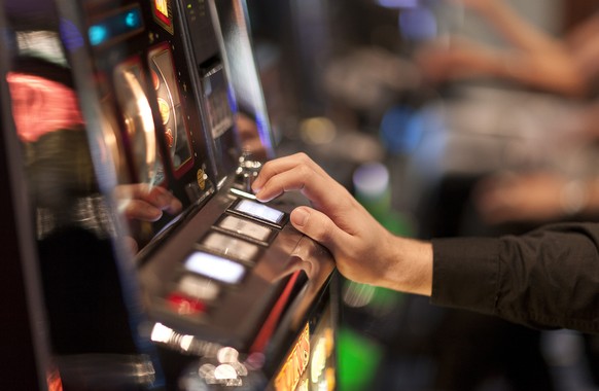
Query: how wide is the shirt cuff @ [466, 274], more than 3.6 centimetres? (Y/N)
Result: Y
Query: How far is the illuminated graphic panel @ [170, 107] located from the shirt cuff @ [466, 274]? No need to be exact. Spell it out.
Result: Forty centimetres
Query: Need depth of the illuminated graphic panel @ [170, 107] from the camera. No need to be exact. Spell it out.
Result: One hundred twenty centimetres
